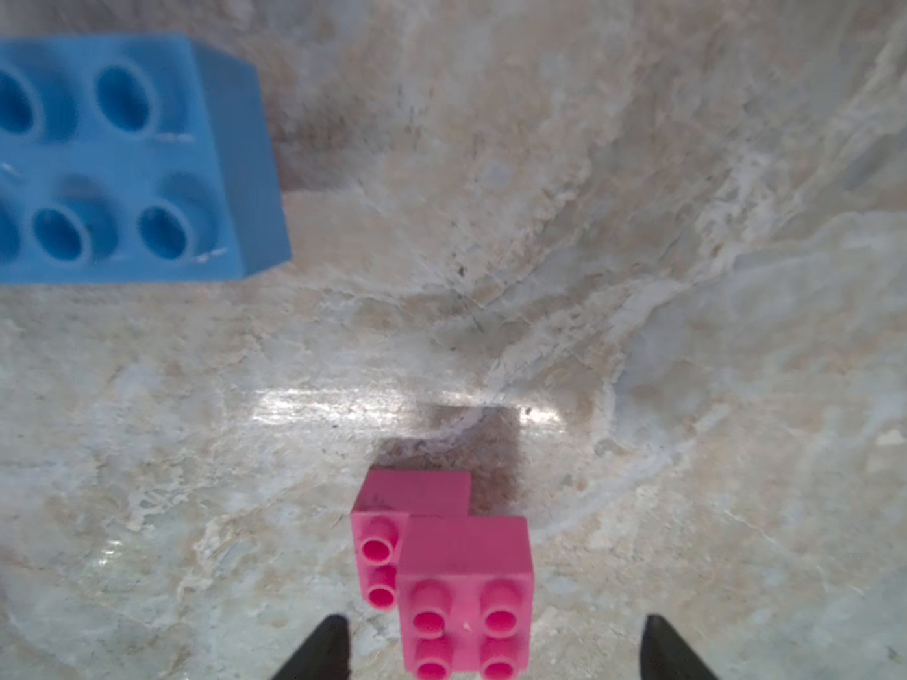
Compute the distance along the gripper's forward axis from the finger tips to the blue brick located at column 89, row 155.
0.4 inches
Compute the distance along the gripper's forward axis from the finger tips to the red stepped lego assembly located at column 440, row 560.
0.4 inches
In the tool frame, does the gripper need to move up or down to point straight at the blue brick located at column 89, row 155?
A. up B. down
A. up
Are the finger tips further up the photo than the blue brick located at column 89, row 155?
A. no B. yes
A. no
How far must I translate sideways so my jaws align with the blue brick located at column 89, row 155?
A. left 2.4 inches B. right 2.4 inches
A. left 2.4 inches
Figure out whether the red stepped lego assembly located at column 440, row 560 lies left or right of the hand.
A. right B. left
B. left
